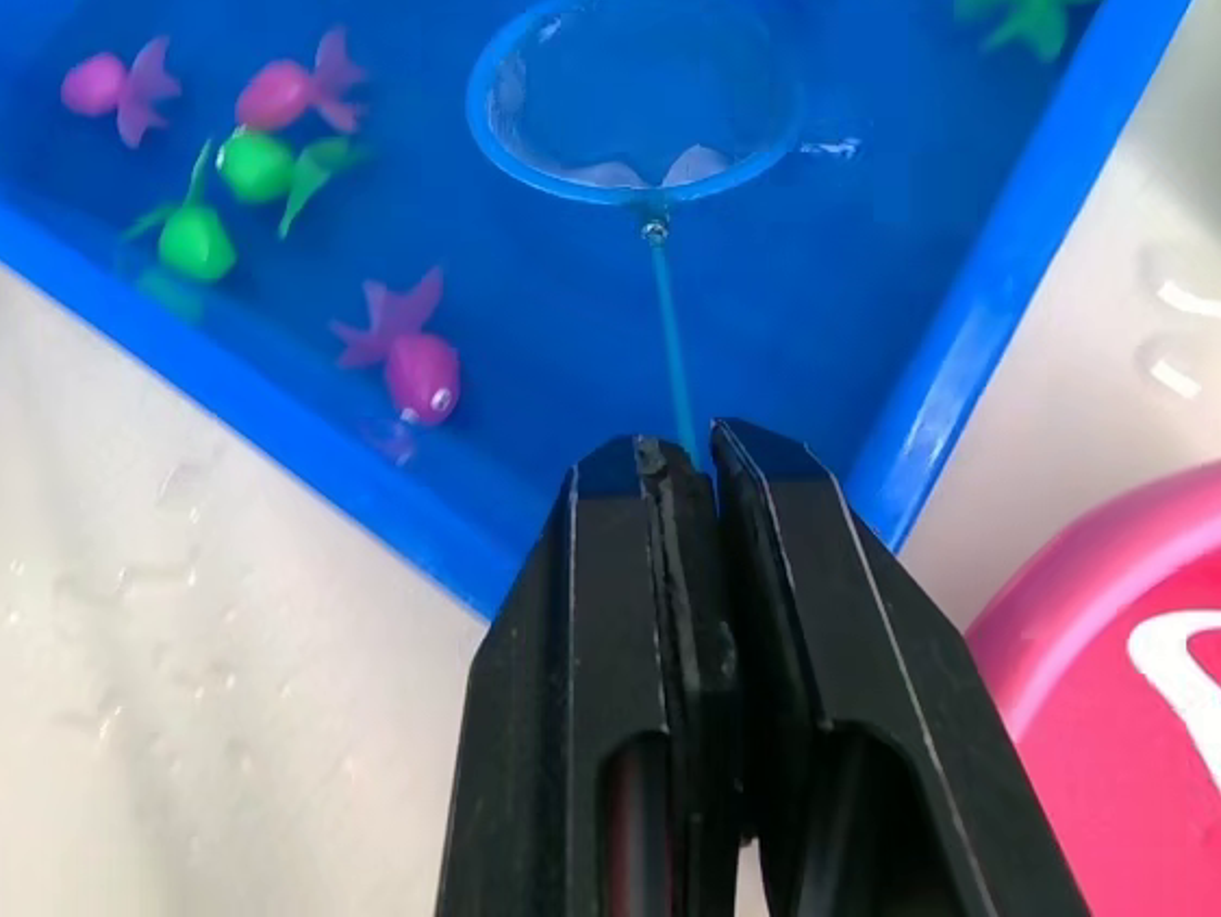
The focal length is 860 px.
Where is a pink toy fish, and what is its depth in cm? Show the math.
Pixel: (101, 85)
Edges: (73, 112), (178, 83)
Apparent span = sqrt((178 - 73)**2 + (112 - 83)**2) = 109 px
True span ~ 3.2 cm
Depth = focal length * true span / apparent span = 860 * 3.2 / 109 = 25.2 cm
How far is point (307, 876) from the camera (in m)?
0.206
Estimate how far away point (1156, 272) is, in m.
0.191
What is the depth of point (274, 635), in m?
0.225
